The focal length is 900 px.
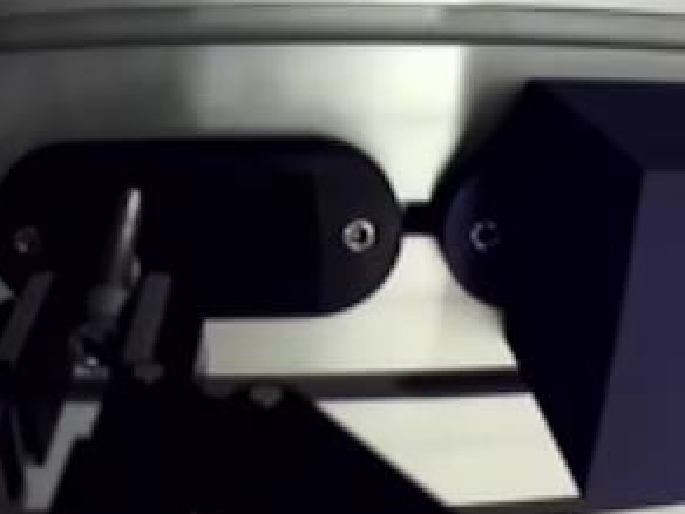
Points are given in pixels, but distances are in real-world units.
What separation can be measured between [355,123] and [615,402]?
0.093 meters

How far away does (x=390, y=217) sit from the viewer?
0.220 meters

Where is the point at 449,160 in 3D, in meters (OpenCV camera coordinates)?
(0.027, -0.024, 0.225)

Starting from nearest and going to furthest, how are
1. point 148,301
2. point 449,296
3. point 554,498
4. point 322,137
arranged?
point 148,301
point 322,137
point 449,296
point 554,498

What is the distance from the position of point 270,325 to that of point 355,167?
51 millimetres

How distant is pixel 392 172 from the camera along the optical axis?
0.740 ft

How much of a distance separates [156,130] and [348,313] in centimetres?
7.0

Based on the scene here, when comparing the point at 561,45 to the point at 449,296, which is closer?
the point at 561,45

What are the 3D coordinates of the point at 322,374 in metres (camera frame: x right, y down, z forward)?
(-0.006, 0.033, 0.256)

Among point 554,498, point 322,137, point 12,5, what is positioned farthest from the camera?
point 554,498

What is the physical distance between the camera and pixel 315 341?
0.243 m

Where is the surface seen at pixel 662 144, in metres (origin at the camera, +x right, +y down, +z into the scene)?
(0.064, -0.022, 0.171)

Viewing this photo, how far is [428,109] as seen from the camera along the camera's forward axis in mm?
220

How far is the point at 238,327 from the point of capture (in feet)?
0.786

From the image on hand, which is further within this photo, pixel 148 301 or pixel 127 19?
pixel 127 19

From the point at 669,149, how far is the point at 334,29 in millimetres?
88

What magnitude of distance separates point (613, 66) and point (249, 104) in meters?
0.092

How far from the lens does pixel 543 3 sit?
210mm

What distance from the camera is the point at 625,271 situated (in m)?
0.164

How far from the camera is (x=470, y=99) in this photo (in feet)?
0.721

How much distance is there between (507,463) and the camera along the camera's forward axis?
0.267 m

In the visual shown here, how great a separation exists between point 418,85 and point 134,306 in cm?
9.3

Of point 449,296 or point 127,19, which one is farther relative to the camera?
point 449,296
